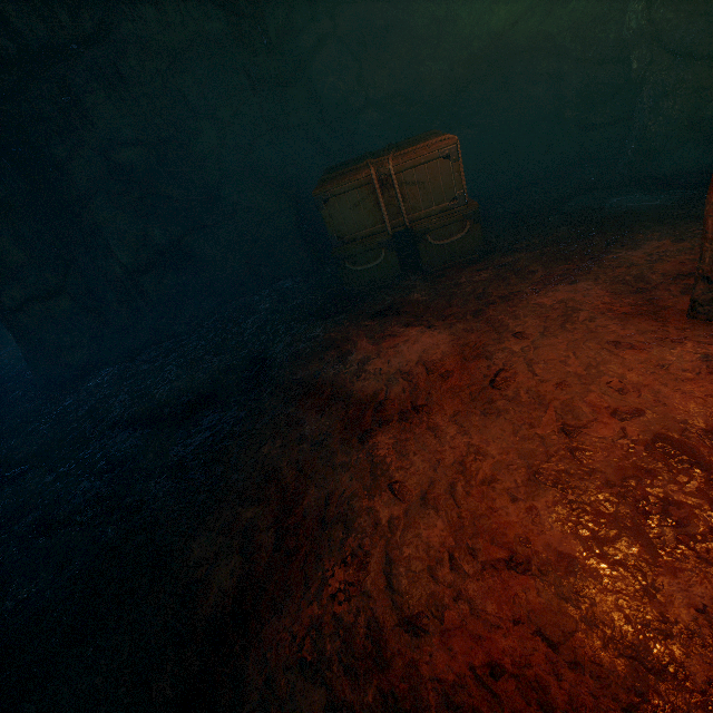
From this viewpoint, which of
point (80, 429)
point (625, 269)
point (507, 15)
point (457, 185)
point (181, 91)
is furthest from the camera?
point (181, 91)

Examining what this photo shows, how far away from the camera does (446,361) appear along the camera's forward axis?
3809 millimetres

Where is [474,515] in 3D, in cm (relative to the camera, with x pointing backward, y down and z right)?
(-239, 107, 79)

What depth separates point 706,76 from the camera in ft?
15.7

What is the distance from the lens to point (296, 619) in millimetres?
2197

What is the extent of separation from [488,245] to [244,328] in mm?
4461

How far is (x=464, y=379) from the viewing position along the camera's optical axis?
11.6 feet

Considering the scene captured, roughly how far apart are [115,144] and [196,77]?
2.05 m

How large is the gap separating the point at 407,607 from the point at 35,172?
29.9 ft

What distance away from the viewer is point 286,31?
6812mm

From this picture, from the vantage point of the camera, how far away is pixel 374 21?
7012 mm

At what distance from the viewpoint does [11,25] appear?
473 cm

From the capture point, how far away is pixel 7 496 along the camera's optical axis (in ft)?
14.9

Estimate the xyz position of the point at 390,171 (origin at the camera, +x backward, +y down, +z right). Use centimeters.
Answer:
(-478, -249, 46)

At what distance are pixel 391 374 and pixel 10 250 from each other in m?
6.67

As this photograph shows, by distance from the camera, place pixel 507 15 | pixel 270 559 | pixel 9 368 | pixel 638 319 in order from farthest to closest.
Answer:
pixel 9 368, pixel 507 15, pixel 638 319, pixel 270 559

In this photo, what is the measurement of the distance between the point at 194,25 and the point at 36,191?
414 centimetres

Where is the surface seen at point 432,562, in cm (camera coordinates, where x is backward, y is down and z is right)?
(-219, 126, 47)

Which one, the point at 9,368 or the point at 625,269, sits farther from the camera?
the point at 9,368

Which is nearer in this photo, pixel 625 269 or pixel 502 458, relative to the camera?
pixel 502 458

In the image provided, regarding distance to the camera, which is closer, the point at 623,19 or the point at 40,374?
the point at 623,19

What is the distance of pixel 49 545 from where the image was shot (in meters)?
3.41

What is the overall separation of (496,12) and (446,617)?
8658 millimetres
